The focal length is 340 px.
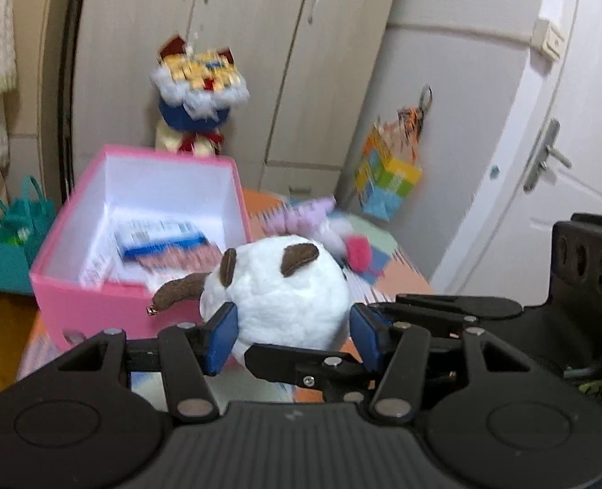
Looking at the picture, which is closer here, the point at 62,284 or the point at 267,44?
the point at 62,284

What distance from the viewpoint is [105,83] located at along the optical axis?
2.773 ft

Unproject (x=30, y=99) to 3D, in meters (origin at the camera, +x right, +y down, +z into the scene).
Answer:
(-0.961, -0.507, 0.825)

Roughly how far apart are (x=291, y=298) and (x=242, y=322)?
0.026m

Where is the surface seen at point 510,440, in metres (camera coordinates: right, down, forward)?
(0.039, 0.037, 0.046)

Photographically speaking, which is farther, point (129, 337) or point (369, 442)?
point (129, 337)

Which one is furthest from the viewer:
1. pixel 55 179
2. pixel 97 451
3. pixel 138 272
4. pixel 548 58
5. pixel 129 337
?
pixel 55 179

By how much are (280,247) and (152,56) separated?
1.018 metres

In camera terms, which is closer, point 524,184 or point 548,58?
point 548,58

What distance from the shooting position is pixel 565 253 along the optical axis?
5.49 inches

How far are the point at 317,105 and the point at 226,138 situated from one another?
361 mm

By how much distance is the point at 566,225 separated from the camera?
0.458 ft

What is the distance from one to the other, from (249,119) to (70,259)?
0.936 m

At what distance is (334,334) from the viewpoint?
15.0 cm

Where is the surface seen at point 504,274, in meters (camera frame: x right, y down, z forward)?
(0.703, 0.109, 1.014)

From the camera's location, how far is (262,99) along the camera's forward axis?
3.593ft

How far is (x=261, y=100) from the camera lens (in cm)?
109.6

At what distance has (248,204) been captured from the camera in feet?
2.139

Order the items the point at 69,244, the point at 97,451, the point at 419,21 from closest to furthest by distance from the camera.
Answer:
the point at 97,451
the point at 69,244
the point at 419,21

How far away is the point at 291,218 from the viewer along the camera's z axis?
1.751 feet

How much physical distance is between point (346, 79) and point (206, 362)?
1.266 metres

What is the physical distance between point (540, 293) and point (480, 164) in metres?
0.817

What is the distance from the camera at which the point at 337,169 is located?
4.618 feet
